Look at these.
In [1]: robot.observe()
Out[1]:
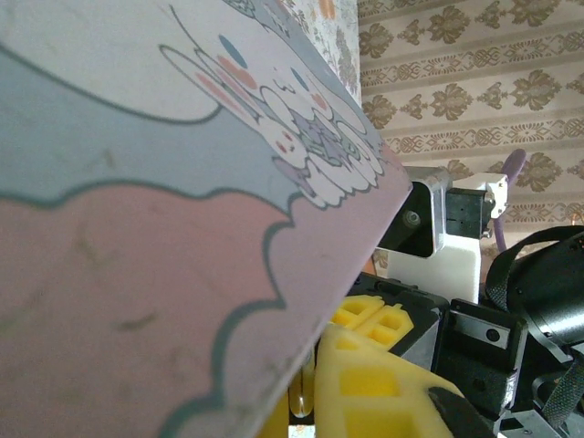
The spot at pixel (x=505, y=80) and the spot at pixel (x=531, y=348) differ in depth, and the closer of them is the spot at pixel (x=531, y=348).
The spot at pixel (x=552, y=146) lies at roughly 60.2 cm from the camera.
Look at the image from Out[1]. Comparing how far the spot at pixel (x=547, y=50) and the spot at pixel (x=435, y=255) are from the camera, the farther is the spot at pixel (x=547, y=50).
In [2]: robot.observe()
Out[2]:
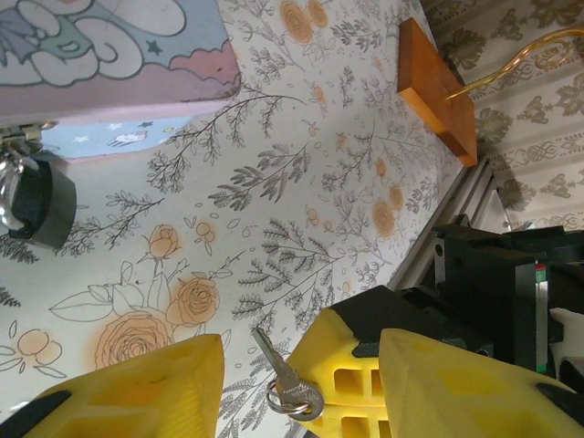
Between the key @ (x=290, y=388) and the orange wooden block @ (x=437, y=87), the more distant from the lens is the orange wooden block.
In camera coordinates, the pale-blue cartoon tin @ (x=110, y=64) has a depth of 11.7 cm.
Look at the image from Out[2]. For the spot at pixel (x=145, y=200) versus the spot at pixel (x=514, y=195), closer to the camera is the spot at pixel (x=145, y=200).
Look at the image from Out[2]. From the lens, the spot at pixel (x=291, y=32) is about 30.9 cm away.
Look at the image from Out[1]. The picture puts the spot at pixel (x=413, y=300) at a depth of 17.3 cm.
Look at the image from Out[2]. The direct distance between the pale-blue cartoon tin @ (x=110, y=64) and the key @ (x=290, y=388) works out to 12.9 cm.
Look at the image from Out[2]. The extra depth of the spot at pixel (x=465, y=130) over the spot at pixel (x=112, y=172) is 35.7 cm.
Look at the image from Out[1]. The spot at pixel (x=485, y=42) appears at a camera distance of 63.0 cm.
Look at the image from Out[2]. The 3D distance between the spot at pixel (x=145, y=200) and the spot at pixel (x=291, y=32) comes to 20.8 cm.
